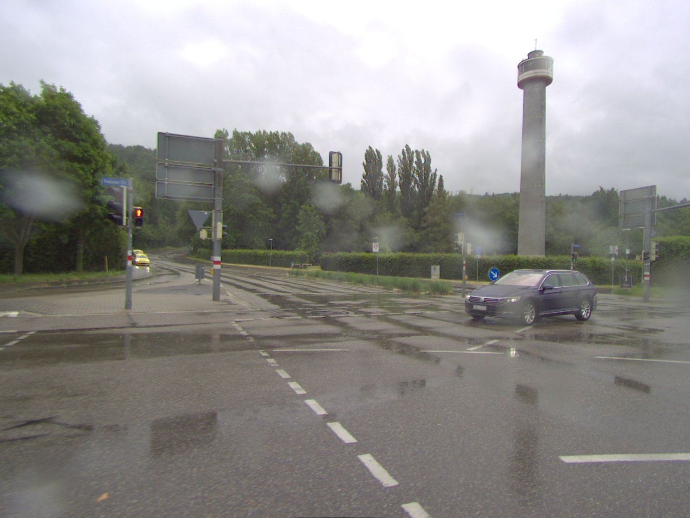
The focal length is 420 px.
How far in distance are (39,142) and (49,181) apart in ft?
7.90

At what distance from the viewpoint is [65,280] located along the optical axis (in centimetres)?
2237

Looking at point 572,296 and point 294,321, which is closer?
point 294,321

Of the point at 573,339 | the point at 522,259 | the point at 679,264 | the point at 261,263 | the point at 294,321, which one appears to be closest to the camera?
the point at 573,339

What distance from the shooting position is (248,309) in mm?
12769

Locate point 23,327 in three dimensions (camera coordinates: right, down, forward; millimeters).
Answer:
(-6752, 1382, 8803)

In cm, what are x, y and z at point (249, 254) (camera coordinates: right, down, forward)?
(-1760, -89, 7748)

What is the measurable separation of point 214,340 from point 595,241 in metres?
69.2

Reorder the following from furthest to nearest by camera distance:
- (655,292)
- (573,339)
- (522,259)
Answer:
(522,259), (655,292), (573,339)

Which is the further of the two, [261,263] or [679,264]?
[261,263]

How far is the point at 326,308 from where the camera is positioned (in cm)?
1350

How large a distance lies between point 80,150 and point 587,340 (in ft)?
90.1

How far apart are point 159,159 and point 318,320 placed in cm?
959

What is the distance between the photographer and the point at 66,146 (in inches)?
969

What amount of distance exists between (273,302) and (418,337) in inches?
289

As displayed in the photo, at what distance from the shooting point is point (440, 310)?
1332 centimetres

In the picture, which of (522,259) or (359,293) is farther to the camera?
(522,259)

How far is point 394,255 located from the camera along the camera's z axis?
4933cm

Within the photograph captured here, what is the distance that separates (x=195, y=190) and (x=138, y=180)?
85.1 feet

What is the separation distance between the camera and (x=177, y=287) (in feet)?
60.7

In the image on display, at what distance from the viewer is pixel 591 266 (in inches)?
1674

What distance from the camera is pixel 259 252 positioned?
74056mm

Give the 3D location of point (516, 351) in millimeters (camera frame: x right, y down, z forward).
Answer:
(4578, 2364, 11393)
